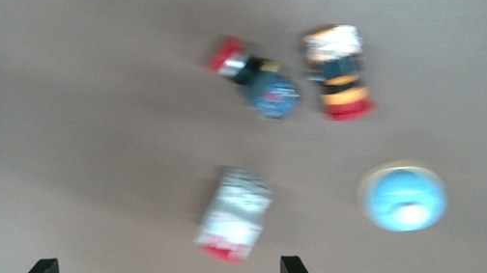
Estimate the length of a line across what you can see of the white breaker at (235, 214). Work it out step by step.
Physical size ≈ 8.6 cm
Endpoints: (217, 257), (253, 175)
Size in pixels = √((253 − 217)² + (257 − 175)²) = 90 px
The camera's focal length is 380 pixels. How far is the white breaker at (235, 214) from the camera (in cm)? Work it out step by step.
Depth = focal length × physical size / size in pixels = 380 × 8.6 / 90 = 36.3 cm
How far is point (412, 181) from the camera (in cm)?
32.5
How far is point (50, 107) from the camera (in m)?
0.41
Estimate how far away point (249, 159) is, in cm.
38.0
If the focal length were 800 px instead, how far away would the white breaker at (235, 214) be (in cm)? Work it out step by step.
Depth = focal length × physical size / size in pixels = 800 × 8.6 / 90 = 76.4 cm
